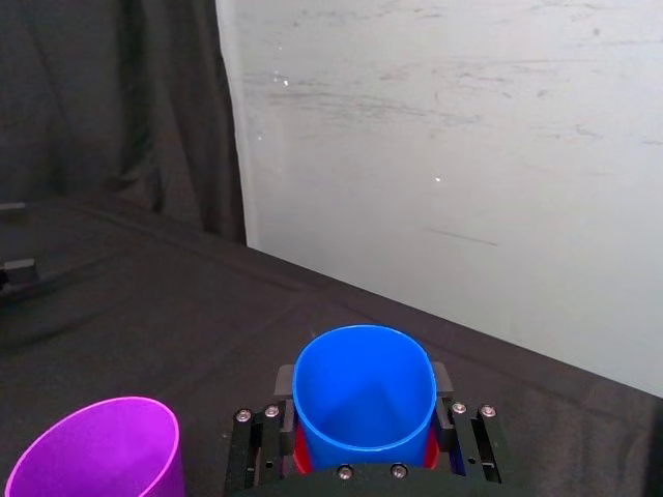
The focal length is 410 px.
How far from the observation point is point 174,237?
0.571 m

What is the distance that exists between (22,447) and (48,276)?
26.5 cm

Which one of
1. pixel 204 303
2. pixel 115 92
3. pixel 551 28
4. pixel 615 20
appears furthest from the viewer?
pixel 115 92

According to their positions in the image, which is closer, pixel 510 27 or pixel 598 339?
pixel 510 27

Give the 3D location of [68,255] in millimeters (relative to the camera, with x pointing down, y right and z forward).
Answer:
(0, -346, 524)

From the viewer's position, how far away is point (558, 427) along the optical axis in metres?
0.275

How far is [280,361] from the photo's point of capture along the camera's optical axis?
1.115 feet

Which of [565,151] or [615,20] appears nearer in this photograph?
[615,20]

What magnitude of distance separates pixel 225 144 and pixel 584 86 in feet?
2.100

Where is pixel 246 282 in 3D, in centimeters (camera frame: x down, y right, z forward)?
(3.0, -10.0, 45.8)

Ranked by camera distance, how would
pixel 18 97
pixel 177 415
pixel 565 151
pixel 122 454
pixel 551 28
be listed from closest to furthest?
pixel 122 454 → pixel 177 415 → pixel 551 28 → pixel 565 151 → pixel 18 97

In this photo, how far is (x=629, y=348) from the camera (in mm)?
570

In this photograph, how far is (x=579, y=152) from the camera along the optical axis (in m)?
0.522

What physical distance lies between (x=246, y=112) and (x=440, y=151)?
43.7 centimetres

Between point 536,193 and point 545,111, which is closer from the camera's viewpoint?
point 545,111

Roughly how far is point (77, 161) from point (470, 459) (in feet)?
2.731

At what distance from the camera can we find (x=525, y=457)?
25.6cm

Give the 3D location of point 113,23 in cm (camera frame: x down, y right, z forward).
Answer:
(-40.2, -38.4, 69.9)

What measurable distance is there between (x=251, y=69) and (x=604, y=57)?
1.965ft

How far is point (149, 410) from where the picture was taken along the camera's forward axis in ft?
0.644

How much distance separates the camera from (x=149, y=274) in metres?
0.476

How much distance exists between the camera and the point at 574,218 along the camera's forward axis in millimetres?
552

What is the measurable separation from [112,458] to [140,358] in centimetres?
15.2
